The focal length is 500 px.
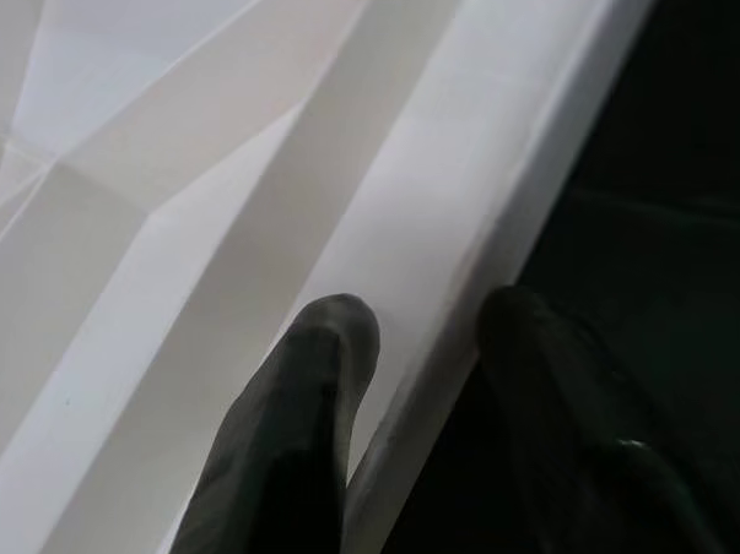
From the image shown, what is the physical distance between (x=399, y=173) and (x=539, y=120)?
4.6 centimetres

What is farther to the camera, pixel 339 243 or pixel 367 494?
pixel 339 243

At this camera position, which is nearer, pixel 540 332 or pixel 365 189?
pixel 540 332

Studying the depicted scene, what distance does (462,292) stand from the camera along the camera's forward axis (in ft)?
0.293

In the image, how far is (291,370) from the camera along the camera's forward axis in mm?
67

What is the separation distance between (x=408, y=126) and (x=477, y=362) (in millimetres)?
73

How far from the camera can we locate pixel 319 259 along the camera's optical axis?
0.458ft

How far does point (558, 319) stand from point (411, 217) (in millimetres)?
66

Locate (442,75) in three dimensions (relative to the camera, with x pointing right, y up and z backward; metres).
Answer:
(0.020, 0.056, -0.138)

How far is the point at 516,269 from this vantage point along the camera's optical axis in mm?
101

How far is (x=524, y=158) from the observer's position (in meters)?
0.099

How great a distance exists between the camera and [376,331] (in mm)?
89

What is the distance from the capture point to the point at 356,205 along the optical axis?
0.142m

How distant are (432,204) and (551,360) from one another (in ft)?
0.242

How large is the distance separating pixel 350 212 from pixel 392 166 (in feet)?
0.059

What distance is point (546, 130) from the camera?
10.2 centimetres

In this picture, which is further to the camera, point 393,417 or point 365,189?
point 365,189

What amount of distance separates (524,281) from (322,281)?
0.055 metres

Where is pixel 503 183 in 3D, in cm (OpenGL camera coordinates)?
(2.6, 1.8, -9.6)

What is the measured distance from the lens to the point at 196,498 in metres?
0.062

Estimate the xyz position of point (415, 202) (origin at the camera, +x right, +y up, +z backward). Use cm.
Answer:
(1.3, 2.0, -13.7)
